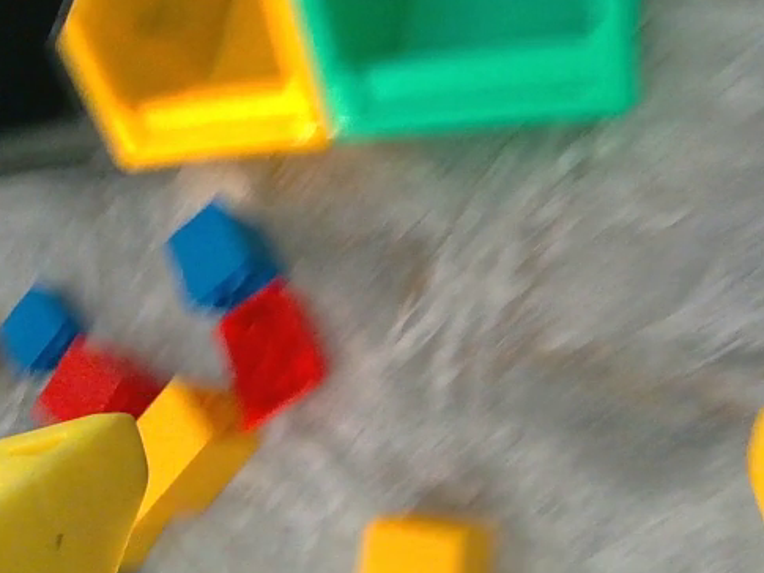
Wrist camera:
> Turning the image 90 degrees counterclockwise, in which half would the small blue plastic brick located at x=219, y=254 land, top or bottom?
bottom
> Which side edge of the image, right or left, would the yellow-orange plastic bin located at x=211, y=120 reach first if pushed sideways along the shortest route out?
left
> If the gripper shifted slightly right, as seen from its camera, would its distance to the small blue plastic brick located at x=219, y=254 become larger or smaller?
larger
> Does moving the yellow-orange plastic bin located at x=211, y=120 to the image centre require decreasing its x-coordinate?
no
